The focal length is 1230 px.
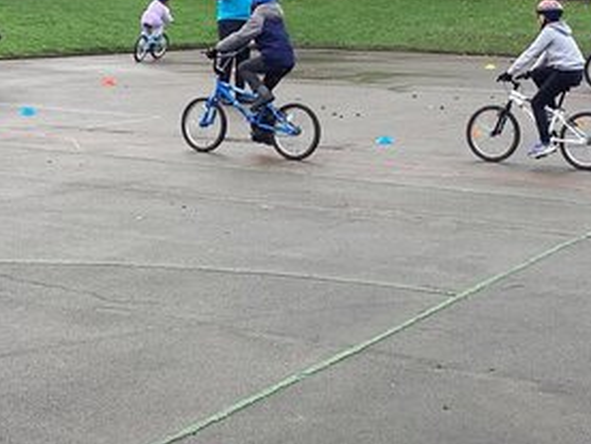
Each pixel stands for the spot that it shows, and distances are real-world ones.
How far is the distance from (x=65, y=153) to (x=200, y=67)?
10331 mm

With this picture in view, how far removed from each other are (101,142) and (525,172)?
4.32 m

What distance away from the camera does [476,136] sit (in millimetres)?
11566

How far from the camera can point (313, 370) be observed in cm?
534

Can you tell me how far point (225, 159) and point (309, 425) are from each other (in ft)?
22.7

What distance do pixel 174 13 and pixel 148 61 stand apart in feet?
33.7

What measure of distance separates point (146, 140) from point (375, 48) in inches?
580

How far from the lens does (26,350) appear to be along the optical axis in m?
5.62

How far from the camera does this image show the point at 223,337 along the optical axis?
582 cm

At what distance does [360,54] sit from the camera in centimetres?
2552

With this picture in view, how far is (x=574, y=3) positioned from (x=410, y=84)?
58.2 feet

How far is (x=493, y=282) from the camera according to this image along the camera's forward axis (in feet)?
22.7

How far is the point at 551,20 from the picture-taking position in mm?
11168

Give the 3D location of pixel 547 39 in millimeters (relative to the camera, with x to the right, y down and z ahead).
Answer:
(2282, -1648, 10990)

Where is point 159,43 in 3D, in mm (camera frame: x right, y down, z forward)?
(-2608, -3409, 23394)

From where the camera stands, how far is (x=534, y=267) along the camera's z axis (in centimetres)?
727

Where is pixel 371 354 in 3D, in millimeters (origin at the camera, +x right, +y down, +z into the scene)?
(343, 594, 5571)

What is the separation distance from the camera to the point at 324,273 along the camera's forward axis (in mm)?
7076
